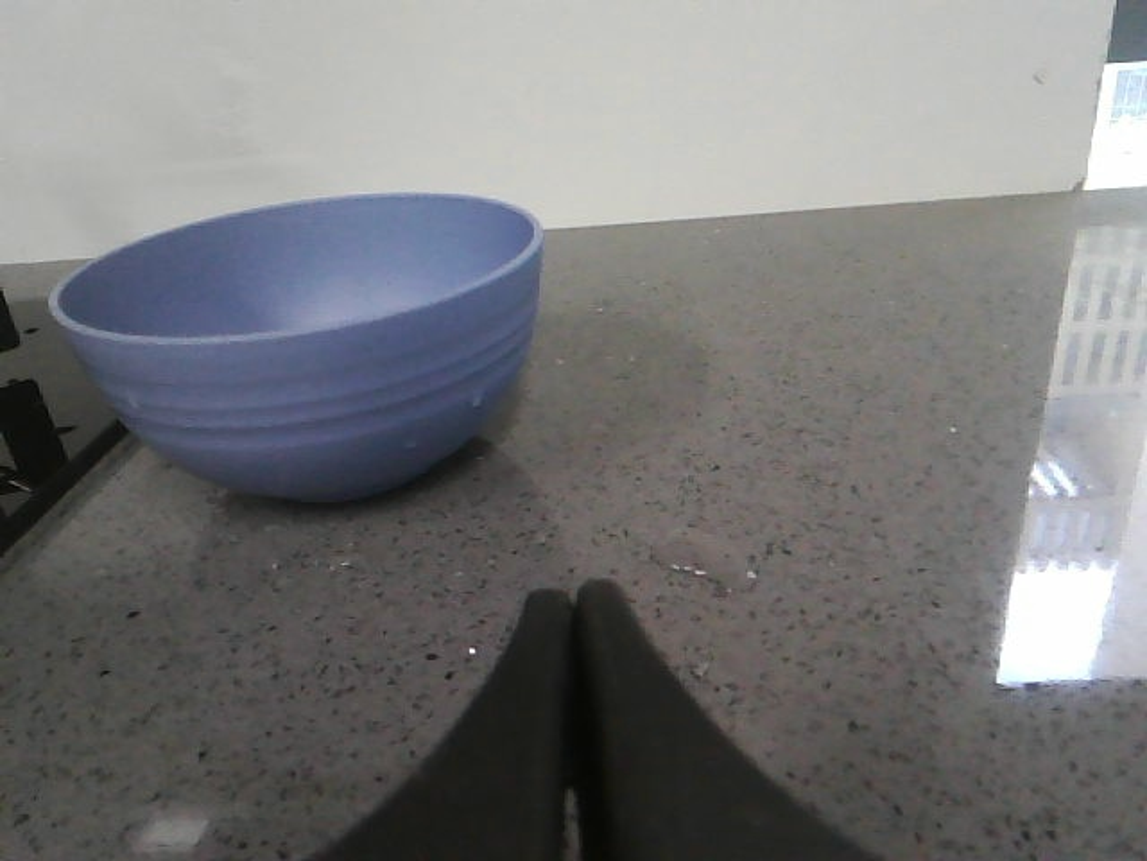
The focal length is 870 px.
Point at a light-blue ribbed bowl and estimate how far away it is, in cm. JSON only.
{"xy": [314, 343], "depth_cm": 21.8}
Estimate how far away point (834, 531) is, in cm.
25.1
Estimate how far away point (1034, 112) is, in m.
0.51
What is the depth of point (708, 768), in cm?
7.3
